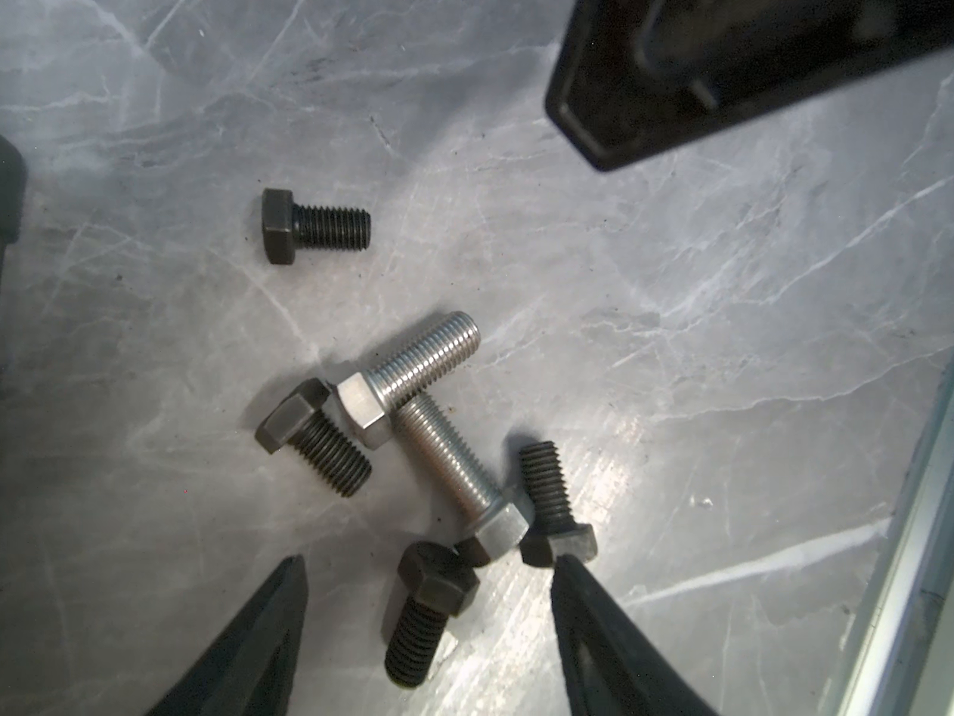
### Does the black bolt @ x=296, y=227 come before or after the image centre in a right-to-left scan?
after

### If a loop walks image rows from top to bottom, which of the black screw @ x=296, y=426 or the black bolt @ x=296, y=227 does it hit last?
the black screw

